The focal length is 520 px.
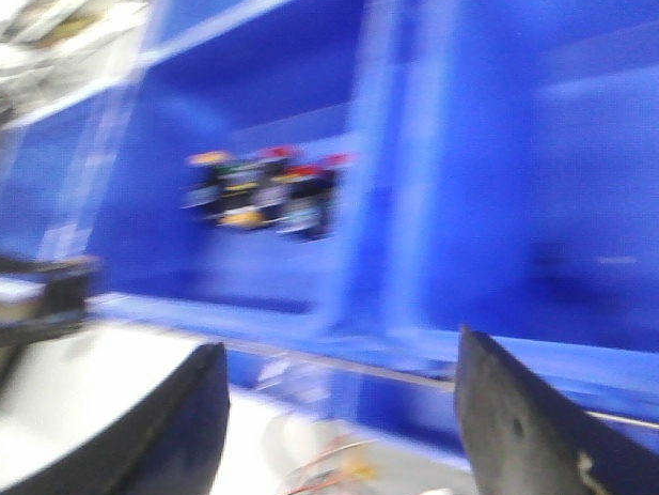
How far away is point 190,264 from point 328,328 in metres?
0.440

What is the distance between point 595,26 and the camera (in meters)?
0.433

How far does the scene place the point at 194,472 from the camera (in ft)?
0.307

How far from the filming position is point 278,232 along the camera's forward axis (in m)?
0.639

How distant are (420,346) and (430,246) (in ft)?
0.196

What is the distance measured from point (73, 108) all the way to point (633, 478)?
912mm

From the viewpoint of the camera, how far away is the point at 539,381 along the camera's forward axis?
0.299 ft

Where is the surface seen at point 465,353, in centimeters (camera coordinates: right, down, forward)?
(2.7, 2.1, 10.7)

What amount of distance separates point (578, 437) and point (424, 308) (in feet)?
0.716

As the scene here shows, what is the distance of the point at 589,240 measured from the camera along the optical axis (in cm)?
39.3

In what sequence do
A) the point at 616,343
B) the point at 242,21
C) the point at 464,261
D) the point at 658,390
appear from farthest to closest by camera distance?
the point at 242,21, the point at 616,343, the point at 464,261, the point at 658,390

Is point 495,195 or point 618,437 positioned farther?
point 495,195

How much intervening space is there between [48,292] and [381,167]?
215 mm

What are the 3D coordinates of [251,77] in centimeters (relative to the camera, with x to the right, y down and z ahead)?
(-9.3, -20.3, 62.6)

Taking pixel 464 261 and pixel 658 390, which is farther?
pixel 464 261

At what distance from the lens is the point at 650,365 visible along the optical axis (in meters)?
0.206

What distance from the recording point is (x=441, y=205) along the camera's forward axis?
0.314 m

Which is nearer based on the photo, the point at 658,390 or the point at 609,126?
the point at 658,390

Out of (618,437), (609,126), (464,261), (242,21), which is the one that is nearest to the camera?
(618,437)

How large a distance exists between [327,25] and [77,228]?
36.1 cm

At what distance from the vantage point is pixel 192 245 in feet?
2.365

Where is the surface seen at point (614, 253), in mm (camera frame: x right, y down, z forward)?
(204, 4, 379)

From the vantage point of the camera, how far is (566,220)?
40.8 centimetres
